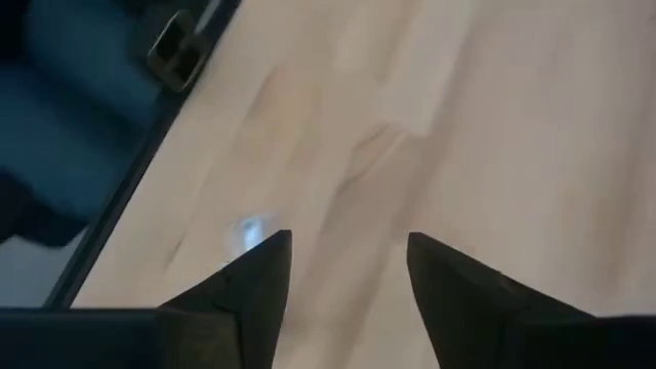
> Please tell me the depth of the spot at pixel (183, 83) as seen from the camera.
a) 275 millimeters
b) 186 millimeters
a
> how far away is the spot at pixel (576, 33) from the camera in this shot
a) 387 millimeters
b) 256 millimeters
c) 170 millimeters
b
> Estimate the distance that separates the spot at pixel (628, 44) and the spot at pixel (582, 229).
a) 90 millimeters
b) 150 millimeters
b
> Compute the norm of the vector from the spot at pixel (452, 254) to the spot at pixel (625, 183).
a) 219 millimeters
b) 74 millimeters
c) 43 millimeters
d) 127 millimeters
a
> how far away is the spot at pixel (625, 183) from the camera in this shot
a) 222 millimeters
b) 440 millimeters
a
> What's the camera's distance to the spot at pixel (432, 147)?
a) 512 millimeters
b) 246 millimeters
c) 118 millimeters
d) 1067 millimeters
b
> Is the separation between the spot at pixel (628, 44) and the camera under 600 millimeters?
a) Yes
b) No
a
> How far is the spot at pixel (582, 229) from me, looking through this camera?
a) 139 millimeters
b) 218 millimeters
b
